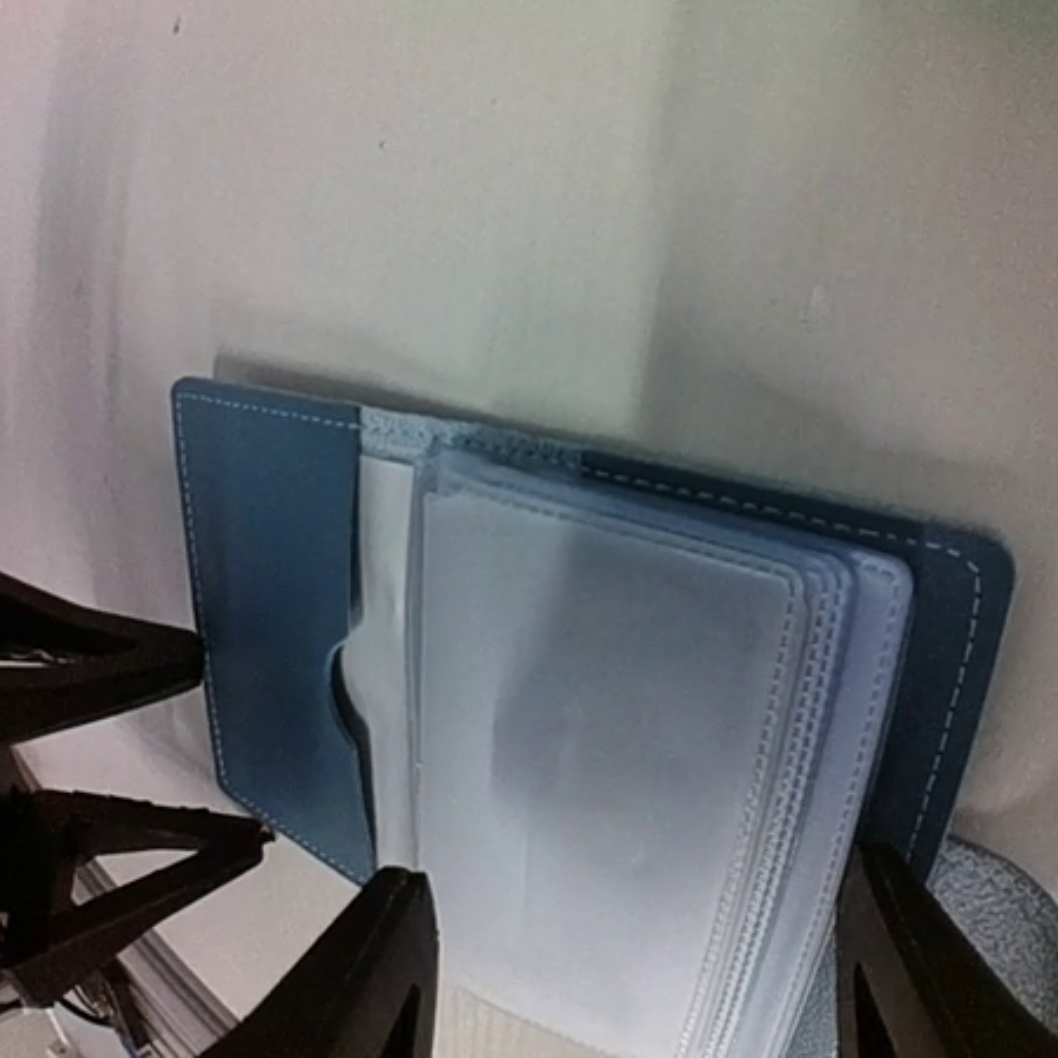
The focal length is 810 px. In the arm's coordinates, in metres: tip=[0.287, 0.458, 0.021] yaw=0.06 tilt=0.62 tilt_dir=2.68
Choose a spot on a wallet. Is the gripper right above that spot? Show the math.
Wallet: at (614, 692)
Spot straight below the gripper: (667, 855)
Offset right in the picture ≈ -0.008 m
Offset up in the picture ≈ 0.023 m
Picture right, in the arm's axes = (cos(yaw), sin(yaw)) = (cos(0.06), sin(0.06)) = (0.998, 0.060)
Picture up, in the arm's axes = (-sin(yaw), cos(yaw)) = (-0.060, 0.998)
Move = offset right × picture right + offset up × picture up = -0.008 × (0.998, 0.060) + 0.023 × (-0.060, 0.998) = (-0.009, 0.022) m
Target = tip + move = (0.287, 0.458) + (-0.009, 0.022) = (0.278, 0.480) m
Length of the move = √((-0.009)² + 0.022²) = 0.024 m
Lined up (within 0.02 m)? 0.024 ≥ 0.02, so no
